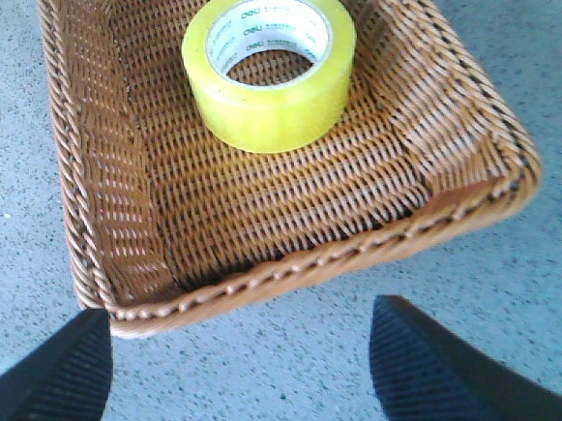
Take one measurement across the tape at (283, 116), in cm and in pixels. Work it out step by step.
Real size ≈ 10.1 cm
Edges: (188, 76), (349, 76)
Size in the image = 349 - 188 = 161 px
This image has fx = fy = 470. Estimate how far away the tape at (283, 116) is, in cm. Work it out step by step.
Depth = focal length · real size / size in the image = 470 · 10.1 / 161 = 29.5 cm
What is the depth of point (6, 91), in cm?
39.6
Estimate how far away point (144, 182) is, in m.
0.321
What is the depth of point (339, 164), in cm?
31.2
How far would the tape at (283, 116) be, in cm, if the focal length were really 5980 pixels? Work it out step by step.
Depth = focal length · real size / size in the image = 5980 · 10.1 / 161 = 375.1 cm
